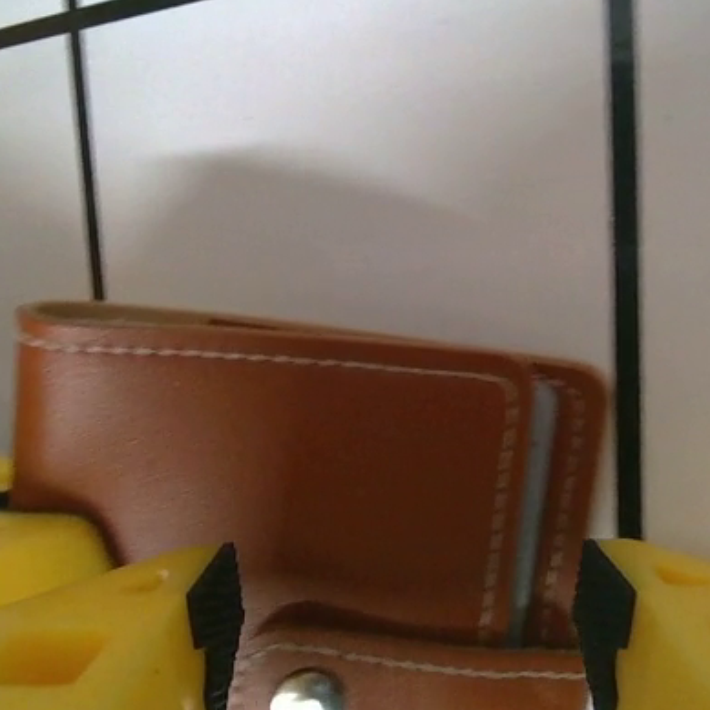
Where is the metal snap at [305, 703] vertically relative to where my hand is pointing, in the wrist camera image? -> down 2.3 centimeters
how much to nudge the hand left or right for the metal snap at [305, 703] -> left 1.4 centimeters
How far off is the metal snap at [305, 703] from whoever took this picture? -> ~10.2 centimeters
